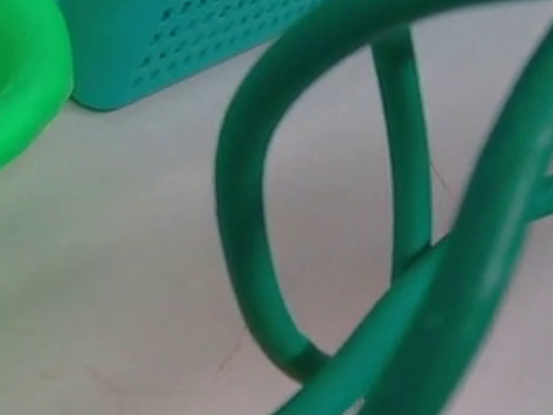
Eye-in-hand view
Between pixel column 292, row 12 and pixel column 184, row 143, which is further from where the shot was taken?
pixel column 292, row 12

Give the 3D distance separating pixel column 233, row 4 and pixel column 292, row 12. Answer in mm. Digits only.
69

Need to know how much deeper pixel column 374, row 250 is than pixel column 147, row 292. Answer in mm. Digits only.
50

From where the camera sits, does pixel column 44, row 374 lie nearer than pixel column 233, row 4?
yes

